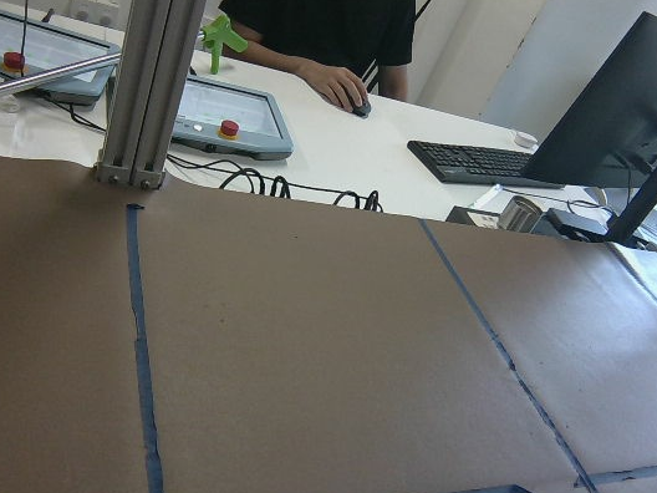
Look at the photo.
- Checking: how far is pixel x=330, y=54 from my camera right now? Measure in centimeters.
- 150.4 cm.
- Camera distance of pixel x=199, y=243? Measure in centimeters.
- 60.0 cm.
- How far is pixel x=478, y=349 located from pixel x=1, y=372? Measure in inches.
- 18.1 in.
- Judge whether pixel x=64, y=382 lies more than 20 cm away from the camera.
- Yes.
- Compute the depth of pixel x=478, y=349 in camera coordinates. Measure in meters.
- 0.641 m.
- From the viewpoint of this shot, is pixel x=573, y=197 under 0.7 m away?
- No.
